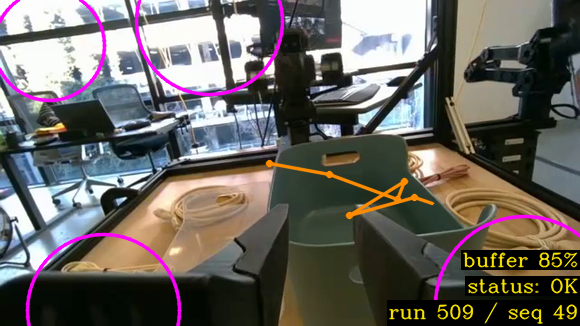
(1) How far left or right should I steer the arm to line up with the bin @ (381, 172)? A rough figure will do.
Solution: Right: 5 in.
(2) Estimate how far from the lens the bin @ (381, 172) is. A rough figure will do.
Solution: Approx. 17 in.
